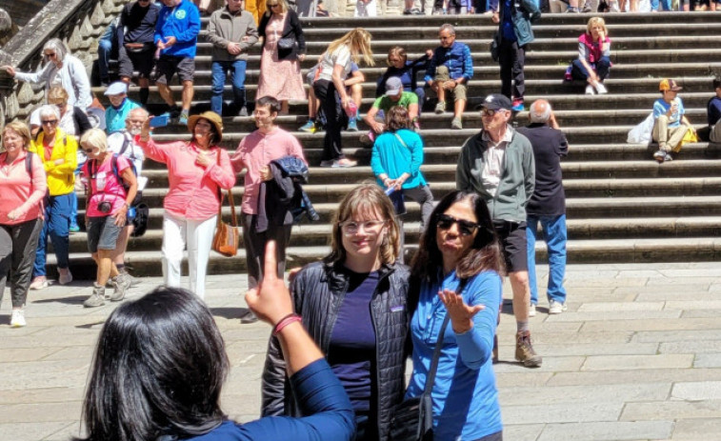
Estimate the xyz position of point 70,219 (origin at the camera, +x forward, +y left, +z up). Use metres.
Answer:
(13.48, 3.13, 0.01)

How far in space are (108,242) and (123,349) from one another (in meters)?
8.94

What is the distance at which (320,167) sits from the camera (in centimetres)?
1512

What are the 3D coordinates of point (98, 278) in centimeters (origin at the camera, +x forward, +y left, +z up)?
(1134, 238, -53)

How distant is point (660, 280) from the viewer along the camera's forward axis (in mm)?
11773

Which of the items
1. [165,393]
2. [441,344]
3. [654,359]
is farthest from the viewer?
[654,359]

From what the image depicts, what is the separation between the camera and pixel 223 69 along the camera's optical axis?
16.2 meters

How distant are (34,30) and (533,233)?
28.3 ft

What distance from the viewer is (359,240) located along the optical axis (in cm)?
477

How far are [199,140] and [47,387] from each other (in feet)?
8.93

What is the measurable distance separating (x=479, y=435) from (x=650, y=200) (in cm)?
1013

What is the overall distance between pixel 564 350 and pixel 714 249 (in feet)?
14.8

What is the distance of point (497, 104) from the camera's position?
328 inches

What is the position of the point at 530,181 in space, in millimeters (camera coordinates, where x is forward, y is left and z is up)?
(8984, -1222, 281)

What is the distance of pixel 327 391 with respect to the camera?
2.62 metres

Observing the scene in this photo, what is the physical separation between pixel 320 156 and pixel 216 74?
1.84 m

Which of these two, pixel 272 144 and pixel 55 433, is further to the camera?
pixel 272 144

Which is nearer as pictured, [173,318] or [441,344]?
[173,318]

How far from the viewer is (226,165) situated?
10.5 m

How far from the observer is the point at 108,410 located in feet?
7.81

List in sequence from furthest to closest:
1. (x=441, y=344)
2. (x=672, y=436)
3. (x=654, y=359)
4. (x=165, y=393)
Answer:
1. (x=654, y=359)
2. (x=672, y=436)
3. (x=441, y=344)
4. (x=165, y=393)

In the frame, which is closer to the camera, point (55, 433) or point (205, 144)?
point (55, 433)

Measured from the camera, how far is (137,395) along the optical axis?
2.36 m
